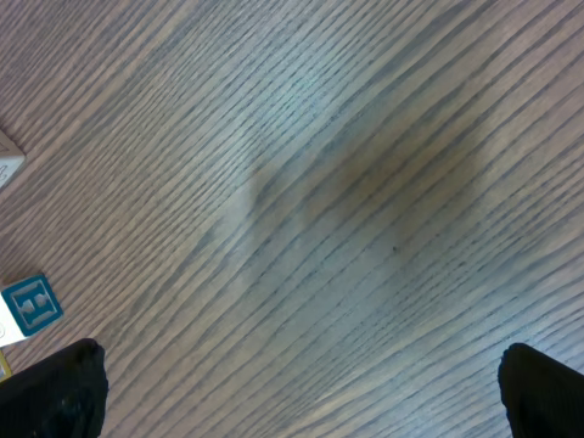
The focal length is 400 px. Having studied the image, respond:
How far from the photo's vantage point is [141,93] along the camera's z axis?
217mm

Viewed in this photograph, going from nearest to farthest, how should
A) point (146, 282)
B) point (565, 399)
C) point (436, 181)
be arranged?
point (565, 399), point (436, 181), point (146, 282)

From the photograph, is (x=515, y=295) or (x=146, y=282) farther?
(x=146, y=282)

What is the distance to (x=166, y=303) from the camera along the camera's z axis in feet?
0.796

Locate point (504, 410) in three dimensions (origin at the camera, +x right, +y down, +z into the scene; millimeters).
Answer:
(123, 111, 222)

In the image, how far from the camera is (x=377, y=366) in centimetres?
22.9

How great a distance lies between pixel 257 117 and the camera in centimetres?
20.9

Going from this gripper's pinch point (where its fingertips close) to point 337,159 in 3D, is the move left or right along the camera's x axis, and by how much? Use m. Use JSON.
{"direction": "right", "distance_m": 0.020}

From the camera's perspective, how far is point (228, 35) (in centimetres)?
20.3

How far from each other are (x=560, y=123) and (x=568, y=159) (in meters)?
0.019

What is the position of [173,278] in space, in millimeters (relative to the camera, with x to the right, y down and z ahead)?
(-70, 35, 238)

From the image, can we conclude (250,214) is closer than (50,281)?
Yes

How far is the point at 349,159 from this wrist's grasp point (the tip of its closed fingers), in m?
0.132

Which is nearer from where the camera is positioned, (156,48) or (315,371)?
(156,48)

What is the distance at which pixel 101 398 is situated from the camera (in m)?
0.094

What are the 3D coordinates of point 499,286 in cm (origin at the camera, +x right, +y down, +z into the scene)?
(11.2, 3.6, 20.7)

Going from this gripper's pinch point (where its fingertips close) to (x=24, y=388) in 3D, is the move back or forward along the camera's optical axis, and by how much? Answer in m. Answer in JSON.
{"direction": "back", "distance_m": 0.025}

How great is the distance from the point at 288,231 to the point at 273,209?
15 millimetres

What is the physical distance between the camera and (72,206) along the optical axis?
0.783 ft

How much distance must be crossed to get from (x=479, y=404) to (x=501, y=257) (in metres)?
0.090

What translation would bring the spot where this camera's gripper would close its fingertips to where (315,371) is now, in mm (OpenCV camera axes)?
(10, 57, 141)

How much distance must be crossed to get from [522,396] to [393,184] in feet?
0.438

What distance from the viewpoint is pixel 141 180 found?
22.8 centimetres

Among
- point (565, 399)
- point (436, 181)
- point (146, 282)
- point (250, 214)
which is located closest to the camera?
point (565, 399)

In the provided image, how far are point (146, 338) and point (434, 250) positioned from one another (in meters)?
0.182

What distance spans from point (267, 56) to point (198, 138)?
56 millimetres

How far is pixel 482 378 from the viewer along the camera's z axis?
0.220 m
